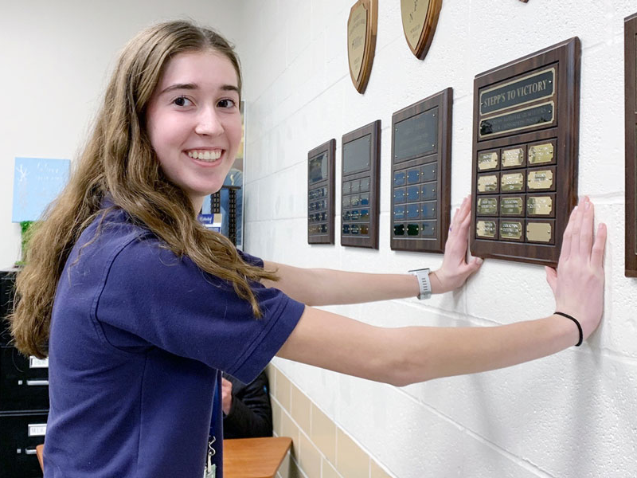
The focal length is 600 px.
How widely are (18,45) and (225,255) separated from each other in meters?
3.15

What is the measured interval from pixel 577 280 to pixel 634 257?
0.28ft

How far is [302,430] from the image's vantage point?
220 centimetres

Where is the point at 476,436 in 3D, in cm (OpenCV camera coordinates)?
(29, 37, 110)

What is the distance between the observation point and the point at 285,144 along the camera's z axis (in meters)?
2.47

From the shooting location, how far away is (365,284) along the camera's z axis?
1.27 m

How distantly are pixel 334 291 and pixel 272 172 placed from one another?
1.46 metres

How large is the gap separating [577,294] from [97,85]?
10.9 ft

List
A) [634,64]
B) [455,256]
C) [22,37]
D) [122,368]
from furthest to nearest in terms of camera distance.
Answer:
1. [22,37]
2. [455,256]
3. [122,368]
4. [634,64]

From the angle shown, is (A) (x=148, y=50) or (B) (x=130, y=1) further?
(B) (x=130, y=1)

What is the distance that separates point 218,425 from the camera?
3.98 ft

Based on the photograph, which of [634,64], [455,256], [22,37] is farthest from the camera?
[22,37]

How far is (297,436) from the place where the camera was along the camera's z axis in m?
2.27

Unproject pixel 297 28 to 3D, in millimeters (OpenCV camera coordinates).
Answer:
(-80, -806, 2293)

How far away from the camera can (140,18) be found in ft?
11.8

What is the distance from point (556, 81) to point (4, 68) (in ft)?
10.9

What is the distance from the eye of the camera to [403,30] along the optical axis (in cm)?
138

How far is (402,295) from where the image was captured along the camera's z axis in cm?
123

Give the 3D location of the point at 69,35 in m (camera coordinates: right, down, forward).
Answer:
(-1.43, -1.17, 3.47)

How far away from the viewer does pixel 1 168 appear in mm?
3373

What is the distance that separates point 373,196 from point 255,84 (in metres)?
1.81

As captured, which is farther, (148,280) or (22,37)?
(22,37)

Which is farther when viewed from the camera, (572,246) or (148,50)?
(148,50)
